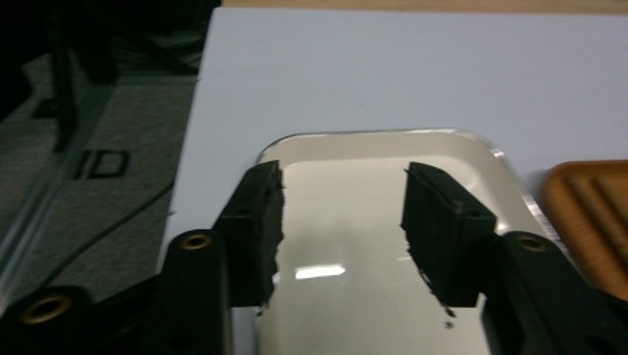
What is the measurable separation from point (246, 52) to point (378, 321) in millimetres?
240

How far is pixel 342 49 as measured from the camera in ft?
0.970

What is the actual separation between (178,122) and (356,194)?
1.023 meters

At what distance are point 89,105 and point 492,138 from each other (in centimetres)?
126.9

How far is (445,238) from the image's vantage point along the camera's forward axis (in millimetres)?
79

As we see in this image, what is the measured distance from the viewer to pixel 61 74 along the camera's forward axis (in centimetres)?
97.7

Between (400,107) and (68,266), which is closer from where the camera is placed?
(400,107)

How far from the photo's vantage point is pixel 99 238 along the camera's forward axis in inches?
31.98

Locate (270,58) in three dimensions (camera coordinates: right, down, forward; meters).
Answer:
(-0.038, -0.104, 0.280)

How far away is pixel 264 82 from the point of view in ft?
0.849

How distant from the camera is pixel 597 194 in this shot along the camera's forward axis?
202mm

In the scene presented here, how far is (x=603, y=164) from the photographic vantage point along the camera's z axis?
20.6 centimetres

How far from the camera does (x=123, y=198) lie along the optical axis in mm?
887

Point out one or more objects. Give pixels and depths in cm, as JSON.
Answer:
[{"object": "metal tray", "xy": [371, 222], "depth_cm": 18.3}]

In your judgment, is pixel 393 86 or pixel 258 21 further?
pixel 258 21

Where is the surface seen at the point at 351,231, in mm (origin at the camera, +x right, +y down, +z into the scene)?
(21, 30, 179)

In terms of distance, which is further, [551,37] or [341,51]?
[551,37]

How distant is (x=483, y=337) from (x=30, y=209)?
1087mm
